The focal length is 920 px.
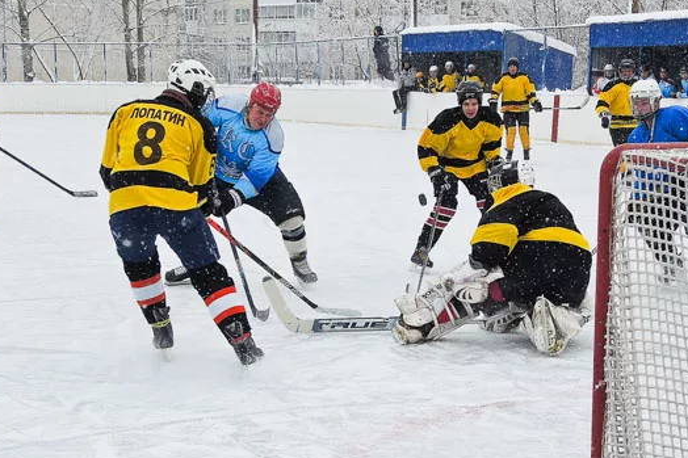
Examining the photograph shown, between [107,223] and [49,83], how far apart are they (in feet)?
43.6

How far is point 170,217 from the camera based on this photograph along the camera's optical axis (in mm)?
3275

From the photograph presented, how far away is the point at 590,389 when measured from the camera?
324 cm

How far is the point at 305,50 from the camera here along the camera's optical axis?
18.6m

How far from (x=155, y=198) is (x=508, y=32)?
14661 mm

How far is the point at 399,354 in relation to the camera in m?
3.70

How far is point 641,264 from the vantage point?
2.08 m

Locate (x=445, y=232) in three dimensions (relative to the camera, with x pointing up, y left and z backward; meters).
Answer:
(-0.03, -0.73, -6.58)

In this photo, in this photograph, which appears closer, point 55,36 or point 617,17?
point 617,17

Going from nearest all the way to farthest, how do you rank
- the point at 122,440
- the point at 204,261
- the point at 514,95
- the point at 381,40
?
the point at 122,440, the point at 204,261, the point at 514,95, the point at 381,40

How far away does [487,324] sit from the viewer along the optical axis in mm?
3875

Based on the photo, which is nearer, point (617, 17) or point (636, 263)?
point (636, 263)

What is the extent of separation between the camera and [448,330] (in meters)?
3.80

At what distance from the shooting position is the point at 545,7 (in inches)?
982

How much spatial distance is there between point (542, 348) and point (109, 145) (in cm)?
182

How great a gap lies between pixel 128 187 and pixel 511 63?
8682 mm

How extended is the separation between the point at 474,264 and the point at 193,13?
34.3 meters

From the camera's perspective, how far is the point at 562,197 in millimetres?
8129

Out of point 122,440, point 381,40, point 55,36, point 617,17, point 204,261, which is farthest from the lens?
point 55,36

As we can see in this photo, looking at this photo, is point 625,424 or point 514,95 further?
point 514,95

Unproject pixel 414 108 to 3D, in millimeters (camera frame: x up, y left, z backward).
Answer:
(2132, -1241, -16203)

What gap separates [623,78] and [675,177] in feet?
21.8

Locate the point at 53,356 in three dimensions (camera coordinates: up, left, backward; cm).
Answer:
(-51, 116, -373)
